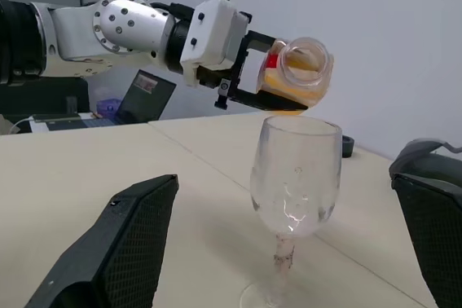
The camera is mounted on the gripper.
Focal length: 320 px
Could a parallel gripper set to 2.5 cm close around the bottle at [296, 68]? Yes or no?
No.
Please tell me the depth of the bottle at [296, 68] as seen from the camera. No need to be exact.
The bottle at [296, 68] sits about 10 in away.
